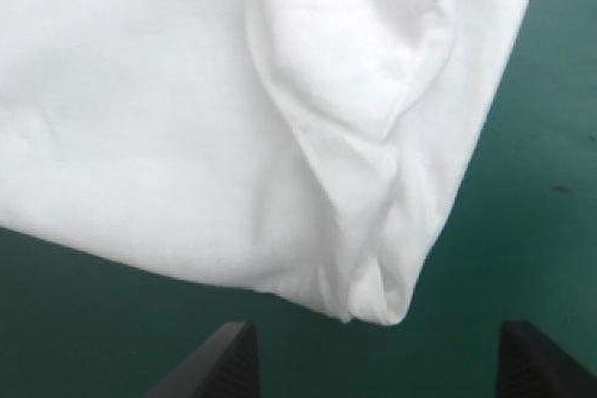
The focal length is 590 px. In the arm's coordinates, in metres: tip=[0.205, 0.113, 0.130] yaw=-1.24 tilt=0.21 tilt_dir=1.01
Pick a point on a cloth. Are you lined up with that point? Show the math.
Cloth: pixel (254, 120)
Spot straight below the gripper: (393, 289)
Error right in the image ≈ -0.040 m
Error up in the image ≈ 0.047 m
Image right, in the arm's axes = (cos(yaw), sin(yaw)) = (cos(-1.24), sin(-1.24)) = (0.325, -0.946)
Image up, in the arm's axes = (-sin(yaw), cos(yaw)) = (0.946, 0.325)
Move = error right × image right + error up × image up = -0.040 × (0.325, -0.946) + 0.047 × (0.946, 0.325) = (0.031, 0.053) m
Goal = tip + move = (0.205, 0.113) + (0.031, 0.053) = (0.236, 0.166) m
Distance to move = √(0.031² + 0.053²) = 0.061 m
Lined up (within 0.02 m)? 0.061 ≥ 0.02, so no
